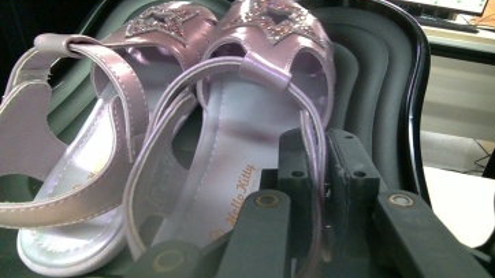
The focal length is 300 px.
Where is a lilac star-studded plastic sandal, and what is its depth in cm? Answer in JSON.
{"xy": [69, 222], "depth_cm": 10.9}
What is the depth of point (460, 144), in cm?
166.3
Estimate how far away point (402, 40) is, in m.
0.23
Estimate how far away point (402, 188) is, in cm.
16.3
